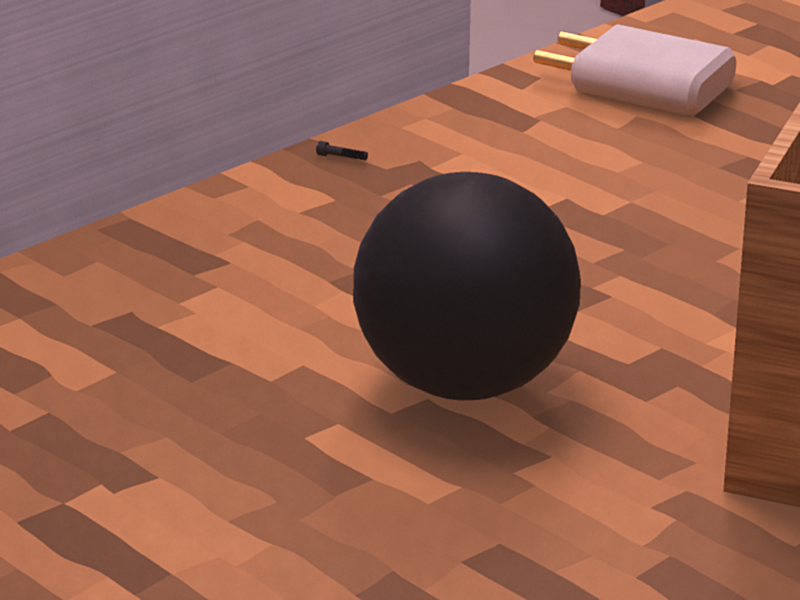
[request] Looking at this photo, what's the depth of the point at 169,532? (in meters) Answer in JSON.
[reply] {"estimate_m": 0.655}
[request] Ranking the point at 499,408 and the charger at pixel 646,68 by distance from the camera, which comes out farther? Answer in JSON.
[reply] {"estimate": "charger at pixel 646,68"}
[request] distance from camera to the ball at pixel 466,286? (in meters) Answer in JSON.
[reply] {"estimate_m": 0.677}
